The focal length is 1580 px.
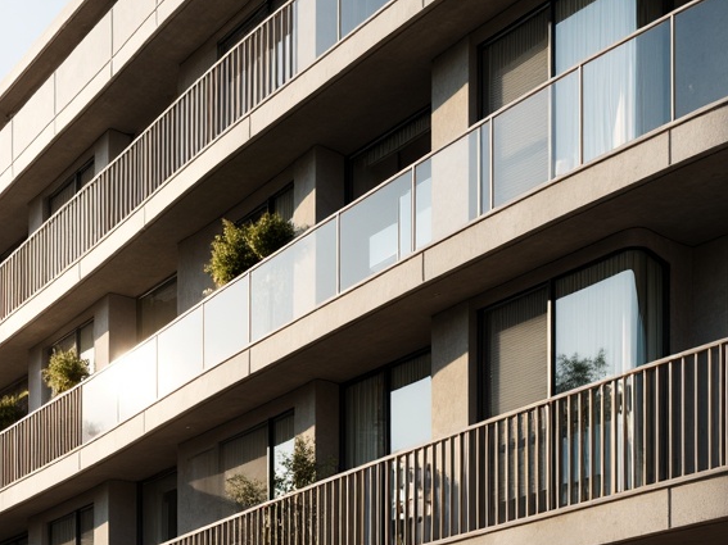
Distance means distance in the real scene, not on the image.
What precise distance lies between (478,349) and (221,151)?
6.56 meters

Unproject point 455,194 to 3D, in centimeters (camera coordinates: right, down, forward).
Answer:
(105, -91, 1823)

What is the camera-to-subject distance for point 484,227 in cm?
1748

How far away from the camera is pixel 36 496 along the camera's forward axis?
98.2ft

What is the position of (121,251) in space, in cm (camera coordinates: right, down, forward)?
(-415, -35, 2718)

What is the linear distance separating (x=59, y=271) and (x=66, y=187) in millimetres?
3677

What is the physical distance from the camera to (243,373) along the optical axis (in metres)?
22.3

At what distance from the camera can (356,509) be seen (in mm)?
19367

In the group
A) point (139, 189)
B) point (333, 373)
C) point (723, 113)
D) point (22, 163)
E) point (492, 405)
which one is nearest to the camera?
point (723, 113)

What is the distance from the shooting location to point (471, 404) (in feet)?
61.1

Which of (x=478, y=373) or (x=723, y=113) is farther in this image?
(x=478, y=373)

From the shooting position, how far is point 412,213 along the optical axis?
62.4 ft

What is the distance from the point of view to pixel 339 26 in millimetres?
21026

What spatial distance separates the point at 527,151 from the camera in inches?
676

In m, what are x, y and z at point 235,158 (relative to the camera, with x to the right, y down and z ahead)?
(-1.91, -1.70, 23.61)

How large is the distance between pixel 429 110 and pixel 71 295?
10.4 meters

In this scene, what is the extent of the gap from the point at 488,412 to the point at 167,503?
10607mm

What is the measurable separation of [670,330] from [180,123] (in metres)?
11.3

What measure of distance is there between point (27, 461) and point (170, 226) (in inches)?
265

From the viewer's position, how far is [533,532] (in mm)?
15889

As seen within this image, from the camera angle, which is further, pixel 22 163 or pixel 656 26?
pixel 22 163

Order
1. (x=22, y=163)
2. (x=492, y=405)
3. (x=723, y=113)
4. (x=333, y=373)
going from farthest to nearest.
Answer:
(x=22, y=163) → (x=333, y=373) → (x=492, y=405) → (x=723, y=113)

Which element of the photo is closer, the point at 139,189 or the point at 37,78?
the point at 139,189
